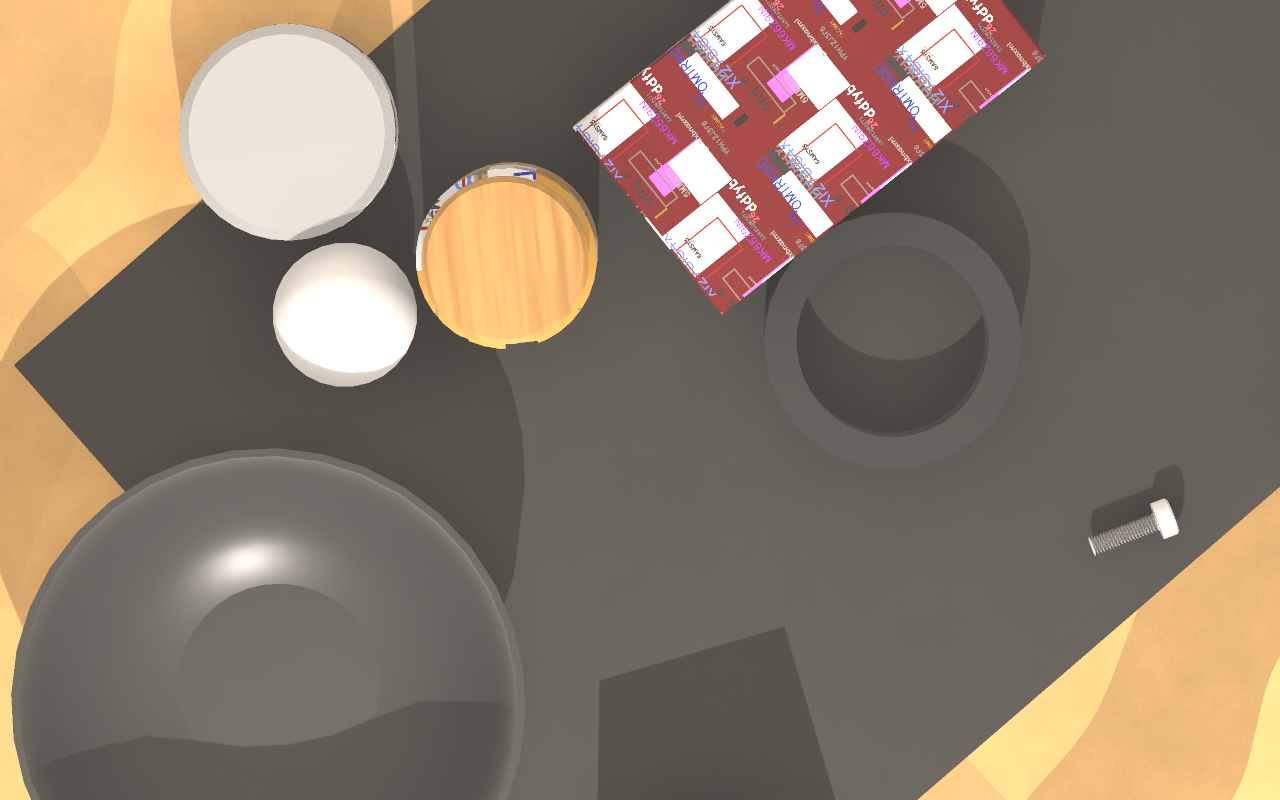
1. For this image, determine the depth of the can located at x=288, y=131.
2.24 meters
2. Find the depth of the box located at x=794, y=121.
2.22 meters
3. Using depth, how far is pixel x=280, y=725 from the box located at x=794, y=121?
0.32 meters
4. In this image, is the jar located at x=507, y=255 over 3.4 meters away from the camera? Write 1 for yes and 0 for no.
0
5. Quick one: depth of the ball located at x=344, y=314?
2.23 meters
6. Depth reading at pixel x=480, y=243?
2.16 meters
7. Give an estimate of the distance between the jar located at x=507, y=255 and the ball located at x=344, y=314.
0.10 meters
